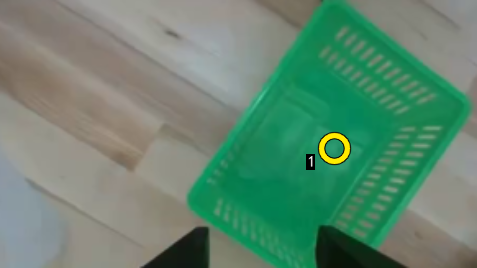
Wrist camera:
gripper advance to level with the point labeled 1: 0.16 meters.
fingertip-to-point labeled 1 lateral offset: Right 0.07 meters.
